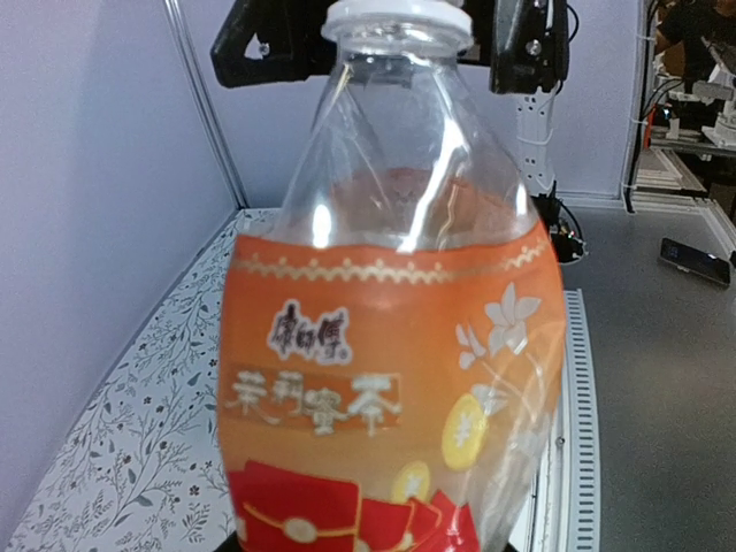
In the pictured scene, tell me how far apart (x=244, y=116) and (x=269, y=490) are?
1.026 metres

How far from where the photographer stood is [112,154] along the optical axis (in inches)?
26.32

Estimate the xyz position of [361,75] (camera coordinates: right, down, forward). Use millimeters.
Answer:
(-1, -37, 68)

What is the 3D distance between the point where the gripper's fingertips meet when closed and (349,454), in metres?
0.059

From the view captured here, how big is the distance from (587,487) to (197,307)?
749 mm

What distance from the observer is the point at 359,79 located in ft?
0.223

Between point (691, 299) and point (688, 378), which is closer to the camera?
point (688, 378)

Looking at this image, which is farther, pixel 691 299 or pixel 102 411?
pixel 102 411

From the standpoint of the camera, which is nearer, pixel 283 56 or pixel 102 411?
pixel 283 56

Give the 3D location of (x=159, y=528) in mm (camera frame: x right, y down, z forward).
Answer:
(-284, 356, 411)

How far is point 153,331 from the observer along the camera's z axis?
72.7cm

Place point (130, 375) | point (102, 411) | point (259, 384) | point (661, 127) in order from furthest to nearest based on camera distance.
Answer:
point (661, 127)
point (130, 375)
point (102, 411)
point (259, 384)

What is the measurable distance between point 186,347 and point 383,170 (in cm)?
71.8

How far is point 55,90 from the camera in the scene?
51.3 cm

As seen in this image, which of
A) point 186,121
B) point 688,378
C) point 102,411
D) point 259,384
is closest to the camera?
point 259,384

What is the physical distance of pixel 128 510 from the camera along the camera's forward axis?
433 mm

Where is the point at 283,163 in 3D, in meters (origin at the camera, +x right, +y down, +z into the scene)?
(-0.214, -0.284, 0.998)

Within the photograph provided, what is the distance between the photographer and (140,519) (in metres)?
0.421

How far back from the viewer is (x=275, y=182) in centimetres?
104.3

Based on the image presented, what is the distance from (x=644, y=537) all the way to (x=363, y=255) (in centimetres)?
50.9

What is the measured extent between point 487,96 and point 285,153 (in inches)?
20.47

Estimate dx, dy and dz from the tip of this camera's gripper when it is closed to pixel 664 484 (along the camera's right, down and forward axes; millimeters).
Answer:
(368, 211, 241)

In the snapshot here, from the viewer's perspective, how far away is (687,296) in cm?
53.5

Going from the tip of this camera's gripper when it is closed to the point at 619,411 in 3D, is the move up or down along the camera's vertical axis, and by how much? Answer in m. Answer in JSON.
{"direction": "down", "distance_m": 0.137}

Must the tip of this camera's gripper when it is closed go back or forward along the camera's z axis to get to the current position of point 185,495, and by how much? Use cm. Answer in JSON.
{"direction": "forward", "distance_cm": 35.7}

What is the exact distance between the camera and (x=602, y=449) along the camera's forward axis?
1.309ft

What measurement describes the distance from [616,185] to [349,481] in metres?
0.971
